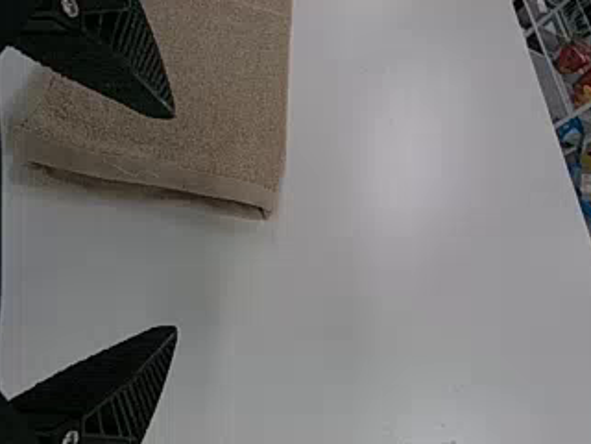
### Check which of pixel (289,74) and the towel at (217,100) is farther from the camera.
Pixel (289,74) is further.

